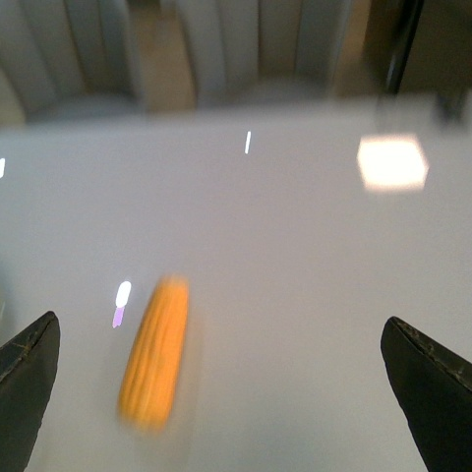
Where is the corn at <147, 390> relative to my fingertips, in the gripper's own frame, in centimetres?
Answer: Measured from the fingertips in gripper coordinates, the corn at <147, 390> lies 4.5 cm to the left, 22.1 cm down and 15.9 cm forward.
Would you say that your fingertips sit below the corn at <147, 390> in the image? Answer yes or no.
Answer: No.
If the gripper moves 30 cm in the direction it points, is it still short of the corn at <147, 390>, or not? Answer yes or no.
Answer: No.
